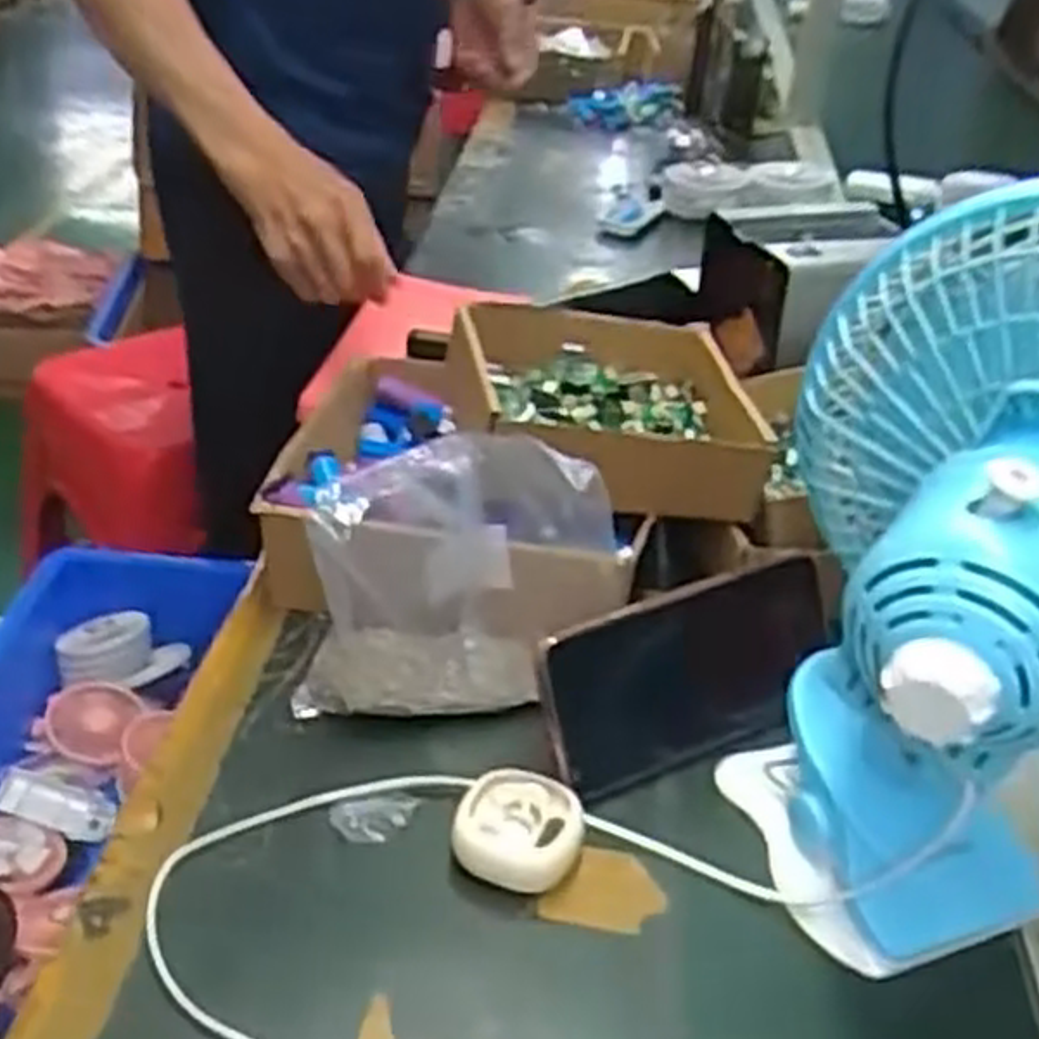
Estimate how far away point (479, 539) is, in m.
0.574
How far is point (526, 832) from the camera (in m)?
0.538
